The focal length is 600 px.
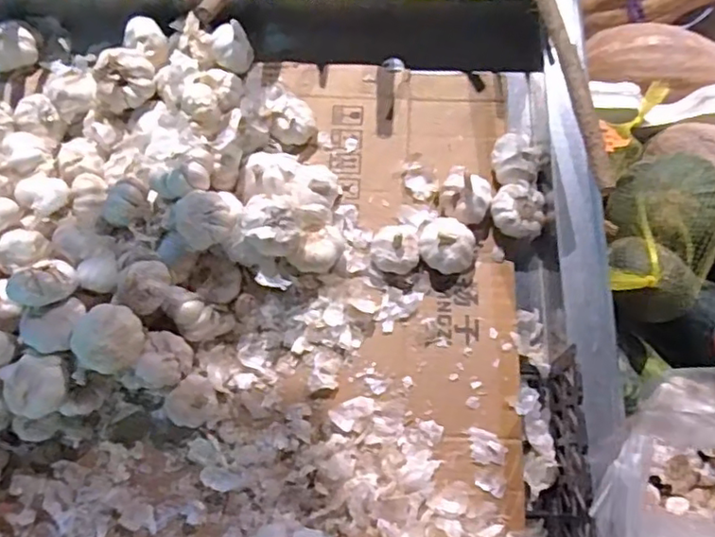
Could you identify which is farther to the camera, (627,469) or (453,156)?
(453,156)

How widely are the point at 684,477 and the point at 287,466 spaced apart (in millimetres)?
415

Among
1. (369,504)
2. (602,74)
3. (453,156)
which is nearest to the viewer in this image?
(369,504)

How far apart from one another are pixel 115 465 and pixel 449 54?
579 millimetres

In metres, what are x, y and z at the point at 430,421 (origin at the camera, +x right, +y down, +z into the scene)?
(0.072, 0.150, 0.586)

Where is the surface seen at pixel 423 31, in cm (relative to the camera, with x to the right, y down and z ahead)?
(7.8, -28.0, 70.7)

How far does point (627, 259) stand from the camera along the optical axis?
64.8 cm

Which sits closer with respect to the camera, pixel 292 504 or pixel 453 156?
pixel 292 504

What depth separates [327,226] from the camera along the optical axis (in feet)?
2.059

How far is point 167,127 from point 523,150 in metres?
0.383

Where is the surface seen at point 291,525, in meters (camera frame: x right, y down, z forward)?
(-0.061, 0.239, 0.557)

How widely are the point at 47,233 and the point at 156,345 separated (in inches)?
6.81

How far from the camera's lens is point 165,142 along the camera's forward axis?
0.638 metres

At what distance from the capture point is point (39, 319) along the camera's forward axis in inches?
21.68

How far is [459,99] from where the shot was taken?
2.321 feet

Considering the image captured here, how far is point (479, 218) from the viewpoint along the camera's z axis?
0.641 metres

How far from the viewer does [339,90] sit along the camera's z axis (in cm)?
71.8

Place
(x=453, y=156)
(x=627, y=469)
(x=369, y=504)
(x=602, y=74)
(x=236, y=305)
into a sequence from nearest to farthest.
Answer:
(x=627, y=469) < (x=369, y=504) < (x=236, y=305) < (x=453, y=156) < (x=602, y=74)

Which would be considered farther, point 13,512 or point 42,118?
point 42,118

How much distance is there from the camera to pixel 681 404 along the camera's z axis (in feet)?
2.027

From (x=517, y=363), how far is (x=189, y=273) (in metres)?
0.343

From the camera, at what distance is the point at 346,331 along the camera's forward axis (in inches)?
24.06

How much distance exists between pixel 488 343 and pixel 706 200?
31.6 cm
